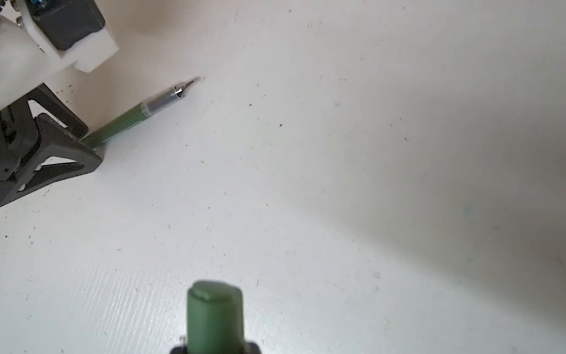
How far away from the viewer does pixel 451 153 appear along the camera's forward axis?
191 mm

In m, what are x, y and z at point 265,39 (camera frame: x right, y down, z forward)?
(-0.012, -0.082, 0.235)

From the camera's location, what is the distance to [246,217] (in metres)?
0.22

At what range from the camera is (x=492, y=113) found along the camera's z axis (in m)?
0.19

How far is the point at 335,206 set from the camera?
0.679 feet

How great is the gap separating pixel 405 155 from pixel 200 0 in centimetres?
17.3

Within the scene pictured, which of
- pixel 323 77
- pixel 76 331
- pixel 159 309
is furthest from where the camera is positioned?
pixel 76 331

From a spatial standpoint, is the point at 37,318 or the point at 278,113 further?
the point at 37,318

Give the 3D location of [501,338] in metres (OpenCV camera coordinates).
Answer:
(0.087, 0.062, 0.177)

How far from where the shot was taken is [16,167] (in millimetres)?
182

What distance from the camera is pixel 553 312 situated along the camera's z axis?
0.17 meters

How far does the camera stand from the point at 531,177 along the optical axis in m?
0.18

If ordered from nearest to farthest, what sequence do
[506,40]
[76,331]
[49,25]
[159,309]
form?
1. [49,25]
2. [506,40]
3. [159,309]
4. [76,331]

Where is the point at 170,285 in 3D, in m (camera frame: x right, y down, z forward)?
(-0.075, 0.067, 0.238)

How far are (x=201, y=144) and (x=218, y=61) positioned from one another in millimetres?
54

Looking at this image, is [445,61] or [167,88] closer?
[445,61]

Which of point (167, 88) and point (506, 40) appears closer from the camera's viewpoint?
point (506, 40)

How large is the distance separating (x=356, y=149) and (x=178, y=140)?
4.66 inches

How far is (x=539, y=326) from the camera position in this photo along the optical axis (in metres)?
0.17

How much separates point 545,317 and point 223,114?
0.18 meters

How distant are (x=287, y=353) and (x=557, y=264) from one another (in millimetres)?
124

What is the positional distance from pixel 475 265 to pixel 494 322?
22mm

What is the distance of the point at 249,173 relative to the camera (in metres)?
0.23
